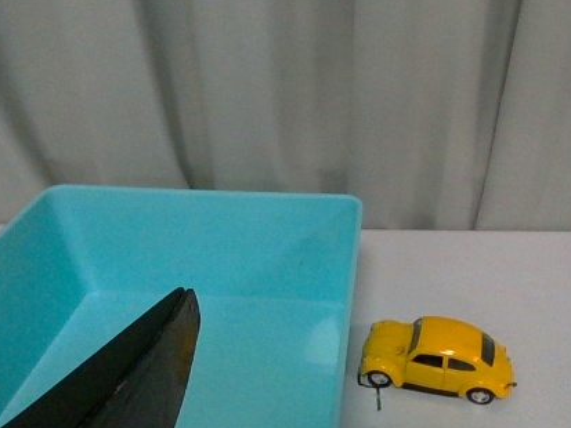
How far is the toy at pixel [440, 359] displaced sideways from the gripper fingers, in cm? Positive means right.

4.4

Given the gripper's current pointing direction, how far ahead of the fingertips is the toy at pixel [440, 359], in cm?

18.1

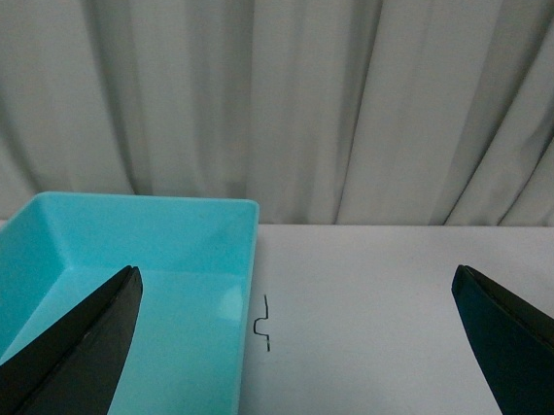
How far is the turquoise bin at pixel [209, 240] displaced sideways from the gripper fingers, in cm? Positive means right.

-6.1

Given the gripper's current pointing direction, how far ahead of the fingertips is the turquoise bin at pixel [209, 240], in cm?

27.0

